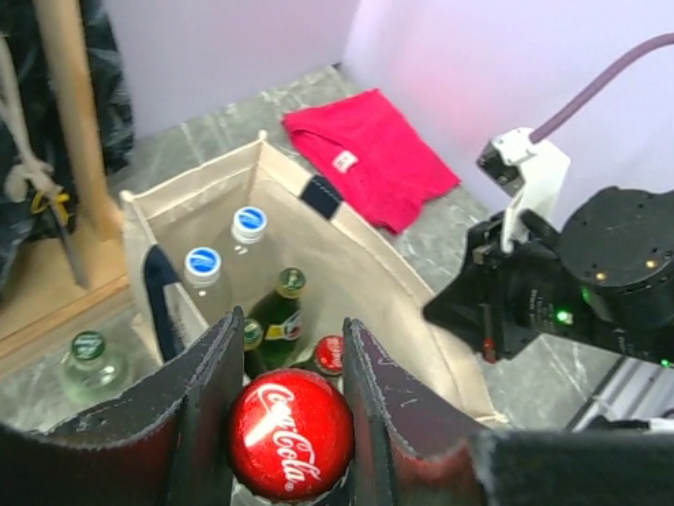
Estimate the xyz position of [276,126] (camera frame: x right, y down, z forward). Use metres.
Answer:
(-0.101, -0.210, 0.887)

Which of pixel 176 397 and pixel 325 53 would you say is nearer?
pixel 176 397

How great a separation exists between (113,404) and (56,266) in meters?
0.64

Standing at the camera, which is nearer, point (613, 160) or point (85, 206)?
point (85, 206)

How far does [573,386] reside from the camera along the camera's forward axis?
759 millimetres

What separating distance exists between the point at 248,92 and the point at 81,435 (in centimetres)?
89.3

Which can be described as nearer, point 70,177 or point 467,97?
point 70,177

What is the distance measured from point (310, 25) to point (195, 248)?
0.56 m

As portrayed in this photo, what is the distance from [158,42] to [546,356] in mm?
688

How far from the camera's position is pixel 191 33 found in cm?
72.0

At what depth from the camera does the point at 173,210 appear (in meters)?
0.47

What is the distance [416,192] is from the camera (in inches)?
33.76

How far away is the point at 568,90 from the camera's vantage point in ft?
2.47

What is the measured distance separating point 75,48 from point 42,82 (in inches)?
3.34

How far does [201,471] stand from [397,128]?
34.92 inches

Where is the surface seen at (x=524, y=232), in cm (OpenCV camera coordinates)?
(12.6, -1.4, 36.5)

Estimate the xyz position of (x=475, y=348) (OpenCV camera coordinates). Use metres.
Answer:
(0.111, 0.077, 0.430)

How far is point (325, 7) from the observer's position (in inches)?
34.81

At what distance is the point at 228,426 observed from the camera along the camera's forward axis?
0.11 metres

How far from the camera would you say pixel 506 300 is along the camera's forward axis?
0.37 m

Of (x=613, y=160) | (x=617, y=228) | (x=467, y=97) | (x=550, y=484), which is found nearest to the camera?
(x=550, y=484)

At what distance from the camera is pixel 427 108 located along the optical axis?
3.093 feet

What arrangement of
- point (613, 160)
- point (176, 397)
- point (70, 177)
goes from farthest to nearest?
point (613, 160) → point (70, 177) → point (176, 397)
